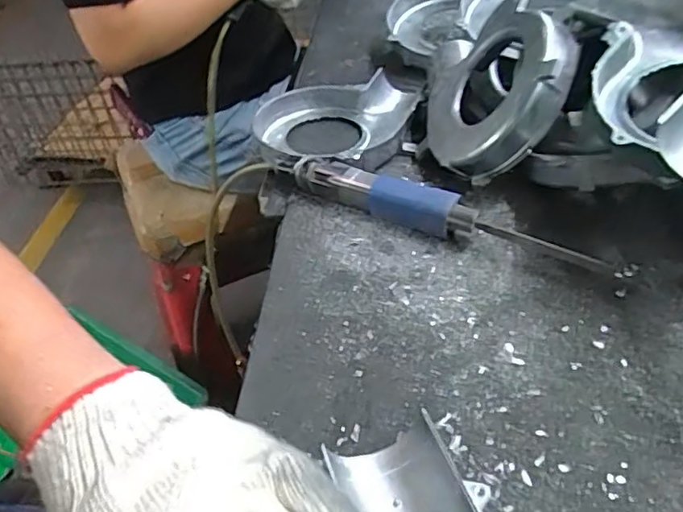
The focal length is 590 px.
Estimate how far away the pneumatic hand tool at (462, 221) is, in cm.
47.1
